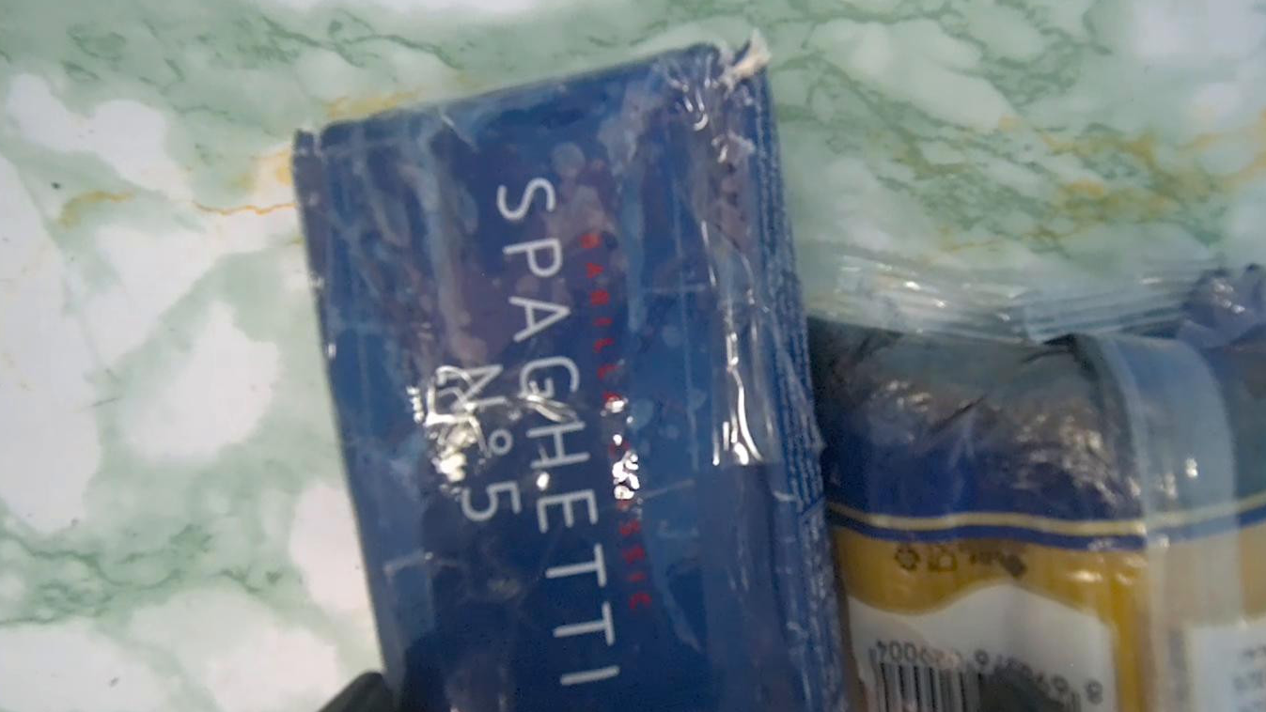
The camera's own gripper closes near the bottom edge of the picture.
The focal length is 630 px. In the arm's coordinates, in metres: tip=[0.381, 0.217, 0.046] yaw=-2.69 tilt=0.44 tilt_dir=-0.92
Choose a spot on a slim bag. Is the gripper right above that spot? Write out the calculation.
Slim bag: at (1103, 578)
Spot straight below the gripper: (676, 705)
Offset right in the picture: about 0.060 m
Offset up in the picture: about 0.020 m
Picture right, in the arm's axes = (cos(yaw), sin(yaw)) = (cos(-2.69), sin(-2.69)) = (-0.900, -0.436)
Picture up, in the arm's axes = (-sin(yaw), cos(yaw)) = (0.436, -0.900)
Move = offset right * picture right + offset up * picture up = 0.060 * (-0.900, -0.436) + 0.020 * (0.436, -0.900) = (-0.045, -0.044) m
New position = tip + move = (0.381, 0.217) + (-0.045, -0.044) = (0.336, 0.173) m
Distance to move = sqrt((-0.045)^2 + (-0.044)^2) = 0.063 m
Lined up (within 0.02 m)? 0.063 >= 0.02, so no
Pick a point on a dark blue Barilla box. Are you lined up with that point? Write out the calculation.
Dark blue Barilla box: at (567, 401)
Spot straight below the gripper: (676, 705)
Offset right in the picture: about -0.015 m
Offset up in the picture: about 0.043 m
Picture right, in the arm's axes = (cos(yaw), sin(yaw)) = (cos(-2.69), sin(-2.69)) = (-0.900, -0.436)
Picture up, in the arm's axes = (-sin(yaw), cos(yaw)) = (0.436, -0.900)
Move = offset right * picture right + offset up * picture up = -0.015 * (-0.900, -0.436) + 0.043 * (0.436, -0.900) = (0.032, -0.032) m
New position = tip + move = (0.381, 0.217) + (0.032, -0.032) = (0.413, 0.185) m
Distance to move = sqrt(0.032^2 + (-0.032)^2) = 0.045 m
Lined up (within 0.02 m)? 0.045 >= 0.02, so no
